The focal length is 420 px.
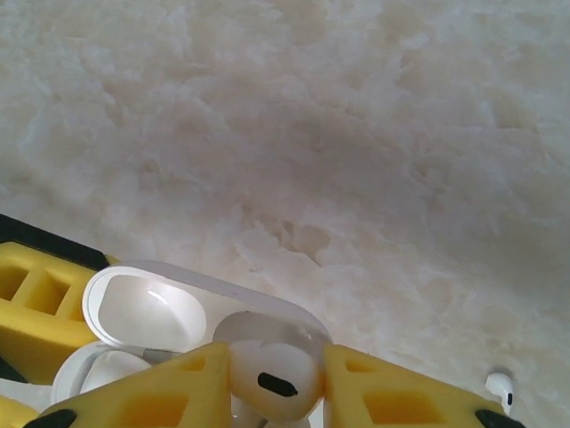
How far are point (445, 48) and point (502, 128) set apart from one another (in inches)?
3.45

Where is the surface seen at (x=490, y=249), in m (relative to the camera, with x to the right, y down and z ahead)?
(0.154, 0.027, 0.318)

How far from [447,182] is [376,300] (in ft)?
0.359

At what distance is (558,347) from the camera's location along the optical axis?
0.296m

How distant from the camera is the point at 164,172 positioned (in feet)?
1.169

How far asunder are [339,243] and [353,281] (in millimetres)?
31

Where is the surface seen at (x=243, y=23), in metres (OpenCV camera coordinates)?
(-0.040, -0.181, 0.393)

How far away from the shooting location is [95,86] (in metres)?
0.387

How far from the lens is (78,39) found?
404 mm

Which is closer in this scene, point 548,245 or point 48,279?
point 48,279

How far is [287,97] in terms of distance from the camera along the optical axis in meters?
0.367

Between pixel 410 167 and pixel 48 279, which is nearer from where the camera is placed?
pixel 48 279

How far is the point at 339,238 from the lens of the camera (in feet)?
1.080

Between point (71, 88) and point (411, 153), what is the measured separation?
31.6cm

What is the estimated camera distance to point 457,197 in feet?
1.087

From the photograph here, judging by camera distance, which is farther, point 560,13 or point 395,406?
point 560,13

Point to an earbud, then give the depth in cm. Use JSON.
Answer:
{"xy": [273, 372], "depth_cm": 8.7}

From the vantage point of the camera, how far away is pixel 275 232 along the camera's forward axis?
0.335 metres
